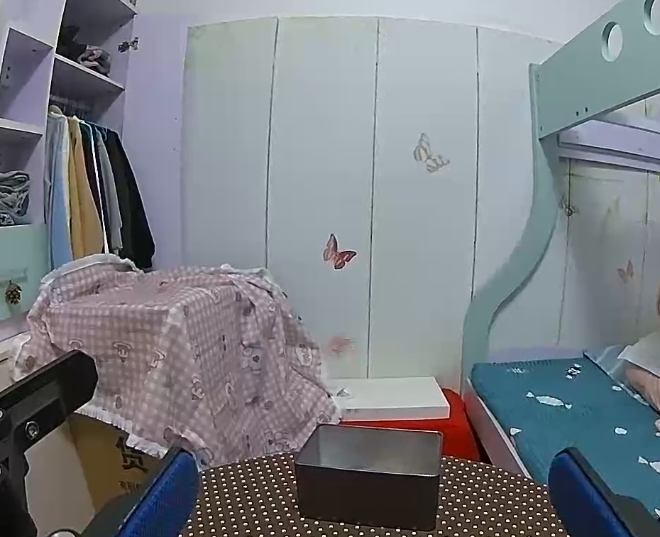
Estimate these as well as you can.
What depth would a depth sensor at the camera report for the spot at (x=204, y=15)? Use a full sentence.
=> In this image, the depth of the spot at (x=204, y=15) is roughly 159 centimeters.
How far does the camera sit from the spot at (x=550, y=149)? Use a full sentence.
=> Along the camera's viewing axis, the spot at (x=550, y=149) is 154 centimeters out.
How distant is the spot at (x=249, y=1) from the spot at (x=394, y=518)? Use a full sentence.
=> Measured in 3D, the distance from the spot at (x=394, y=518) to the spot at (x=249, y=1) is 188 centimeters.
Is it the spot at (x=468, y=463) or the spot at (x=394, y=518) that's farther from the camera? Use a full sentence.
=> Between the spot at (x=468, y=463) and the spot at (x=394, y=518), the more distant from the lens is the spot at (x=468, y=463).
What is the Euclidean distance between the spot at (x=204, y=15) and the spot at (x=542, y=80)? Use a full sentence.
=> The spot at (x=542, y=80) lies at a distance from the spot at (x=204, y=15) of about 138 centimeters.
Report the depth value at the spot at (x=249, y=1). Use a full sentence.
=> The distance from the camera to the spot at (x=249, y=1) is 158 centimeters.
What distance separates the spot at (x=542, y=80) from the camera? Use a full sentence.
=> The distance from the camera to the spot at (x=542, y=80) is 143 centimeters.
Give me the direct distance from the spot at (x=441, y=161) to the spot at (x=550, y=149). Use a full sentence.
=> distance from the spot at (x=441, y=161) to the spot at (x=550, y=149) is roughly 45 centimeters
